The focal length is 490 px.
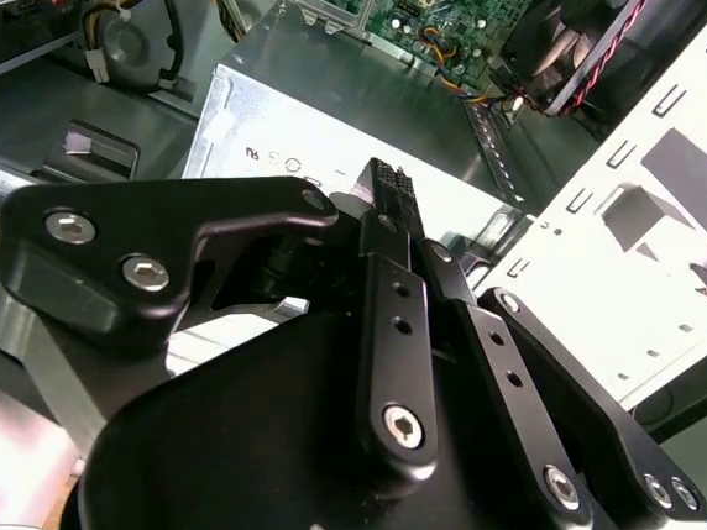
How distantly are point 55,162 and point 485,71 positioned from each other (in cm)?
24.7

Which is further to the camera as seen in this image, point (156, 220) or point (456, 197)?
point (456, 197)

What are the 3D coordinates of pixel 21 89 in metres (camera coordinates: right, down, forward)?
(-0.195, -0.104, 0.284)

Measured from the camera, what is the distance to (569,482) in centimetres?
7.4

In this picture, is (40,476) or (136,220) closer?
(136,220)

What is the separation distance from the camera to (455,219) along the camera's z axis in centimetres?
21.8

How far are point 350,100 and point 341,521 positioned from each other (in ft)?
0.62

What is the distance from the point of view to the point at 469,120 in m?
0.29

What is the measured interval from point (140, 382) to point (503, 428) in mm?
58

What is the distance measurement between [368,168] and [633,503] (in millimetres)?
117

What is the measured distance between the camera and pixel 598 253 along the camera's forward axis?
0.42 meters

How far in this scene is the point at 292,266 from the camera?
11.6 cm

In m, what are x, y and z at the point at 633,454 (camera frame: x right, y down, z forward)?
(0.054, 0.037, 0.094)

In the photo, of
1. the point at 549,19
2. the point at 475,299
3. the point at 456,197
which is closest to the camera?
the point at 475,299

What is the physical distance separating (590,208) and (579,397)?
0.367ft

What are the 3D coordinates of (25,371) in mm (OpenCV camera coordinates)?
(-56, 18, 82)

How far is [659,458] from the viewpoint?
98 mm

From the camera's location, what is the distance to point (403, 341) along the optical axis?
0.09m

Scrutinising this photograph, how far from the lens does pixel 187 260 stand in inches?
3.22

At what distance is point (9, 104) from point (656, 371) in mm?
591

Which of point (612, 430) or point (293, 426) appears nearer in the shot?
point (293, 426)

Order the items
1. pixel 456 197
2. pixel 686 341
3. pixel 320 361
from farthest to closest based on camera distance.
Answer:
pixel 686 341 → pixel 456 197 → pixel 320 361

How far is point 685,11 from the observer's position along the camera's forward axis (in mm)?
164
